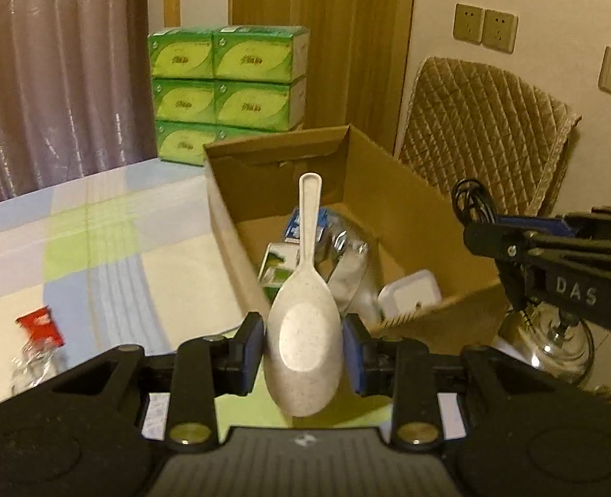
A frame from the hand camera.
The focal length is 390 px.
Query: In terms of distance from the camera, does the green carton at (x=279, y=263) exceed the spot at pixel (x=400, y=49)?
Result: no
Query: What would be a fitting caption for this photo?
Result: A gripper holds a pale spoon in front of an open cardboard box on a checked tablecloth.
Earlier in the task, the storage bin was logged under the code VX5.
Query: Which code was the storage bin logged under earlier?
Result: VX5
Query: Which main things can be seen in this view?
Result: spoon, open box, green cartons, table, chair, curtain
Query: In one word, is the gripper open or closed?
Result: Closed
